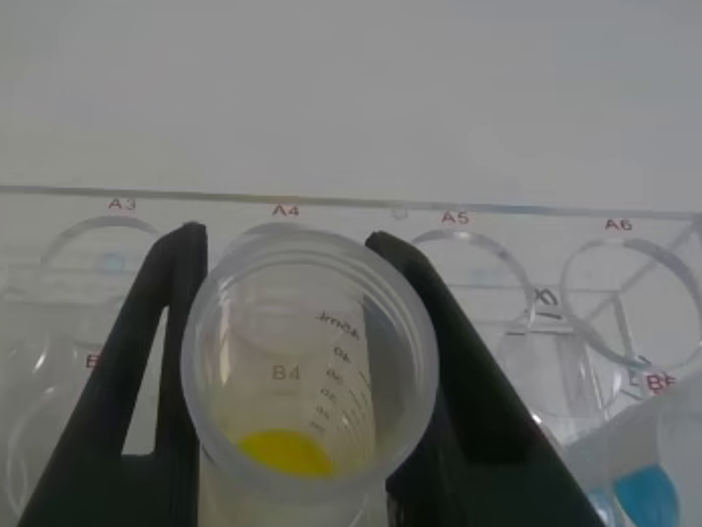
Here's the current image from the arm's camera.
The depth of point (x=497, y=445) is 8 cm.
The estimated depth of point (x=628, y=328) from the camera is 23 cm.
Along the camera's viewing axis, point (x=694, y=198) is 26 cm out.
Point (x=590, y=154) appears at a camera distance of 27 cm.
